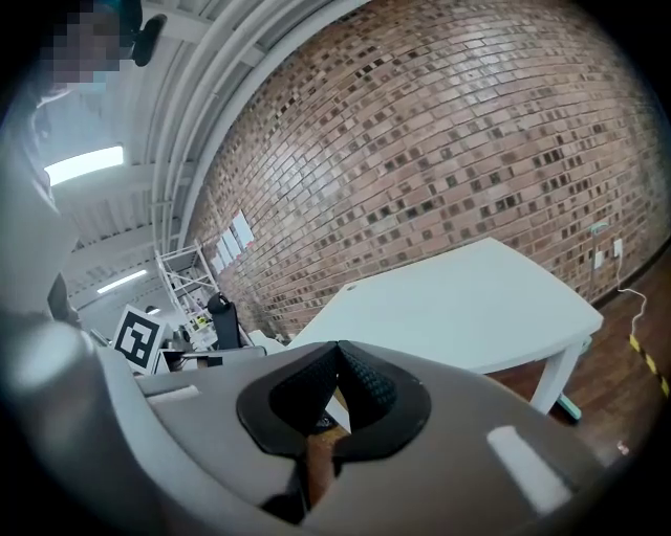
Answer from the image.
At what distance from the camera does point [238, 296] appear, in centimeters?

173cm

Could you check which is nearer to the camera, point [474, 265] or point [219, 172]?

Point [474, 265]

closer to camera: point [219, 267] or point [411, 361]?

Point [411, 361]

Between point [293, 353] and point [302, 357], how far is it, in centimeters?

1cm

